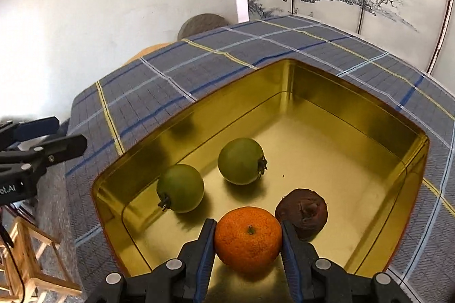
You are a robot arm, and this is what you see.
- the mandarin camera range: 9.6 centimetres.
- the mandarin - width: 3.5 centimetres.
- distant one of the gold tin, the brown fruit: The gold tin.
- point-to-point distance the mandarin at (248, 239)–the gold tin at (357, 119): 17.3 centimetres.
